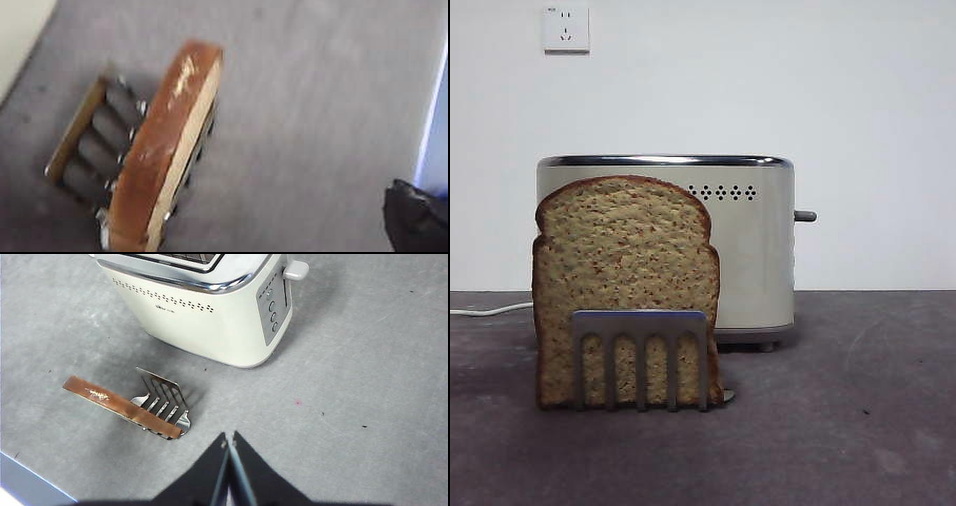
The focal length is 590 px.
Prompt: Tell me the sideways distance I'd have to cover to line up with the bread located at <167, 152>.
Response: Close to 0.9 cm to the left.

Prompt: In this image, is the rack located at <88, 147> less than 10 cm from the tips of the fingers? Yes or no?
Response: No

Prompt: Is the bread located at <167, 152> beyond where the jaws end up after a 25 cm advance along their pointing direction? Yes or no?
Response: No

